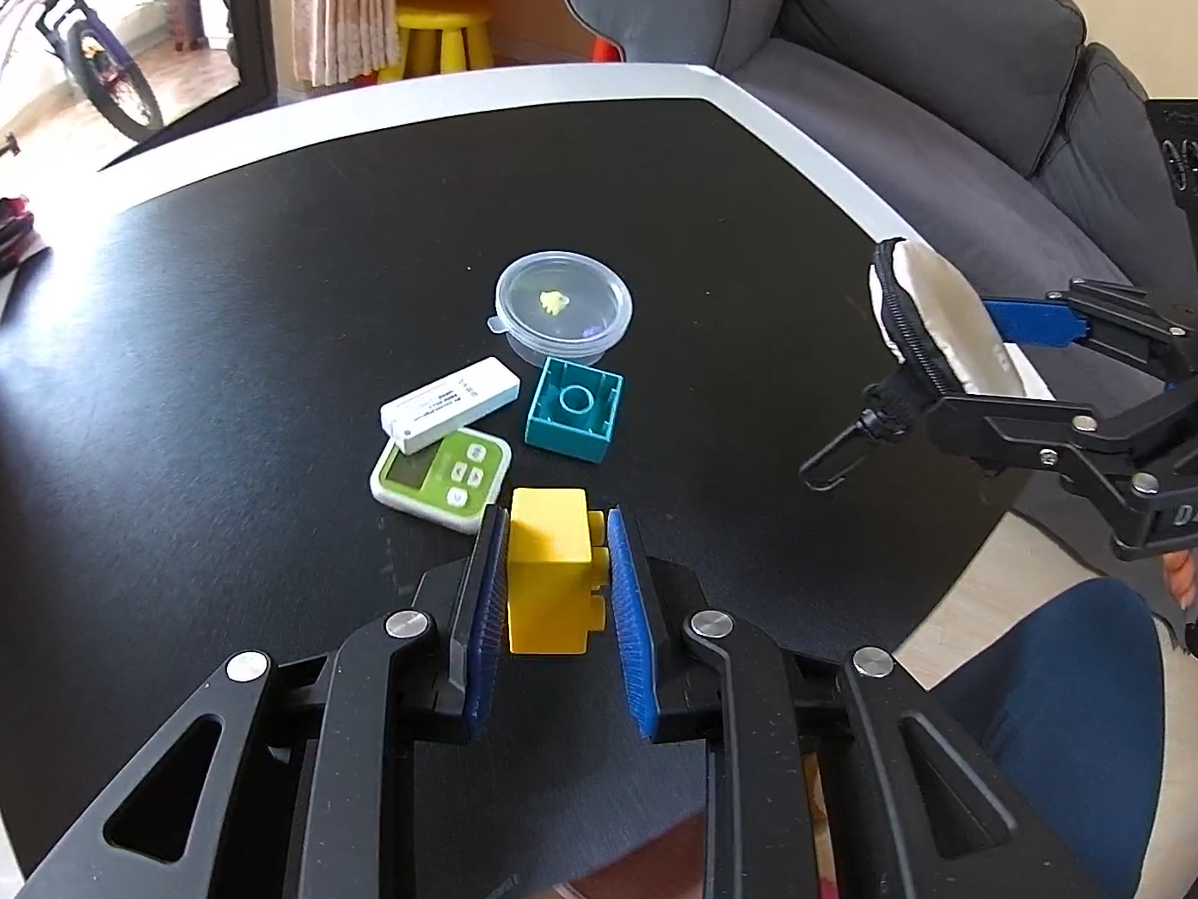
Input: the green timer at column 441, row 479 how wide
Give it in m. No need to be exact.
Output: 0.05 m
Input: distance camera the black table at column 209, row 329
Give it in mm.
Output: 225 mm
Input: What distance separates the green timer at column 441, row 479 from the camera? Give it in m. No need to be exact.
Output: 0.19 m
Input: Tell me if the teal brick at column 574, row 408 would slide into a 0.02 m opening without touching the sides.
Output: nope
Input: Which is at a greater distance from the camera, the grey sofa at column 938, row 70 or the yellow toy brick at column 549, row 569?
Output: the grey sofa
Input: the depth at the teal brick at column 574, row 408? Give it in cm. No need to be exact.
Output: 21 cm
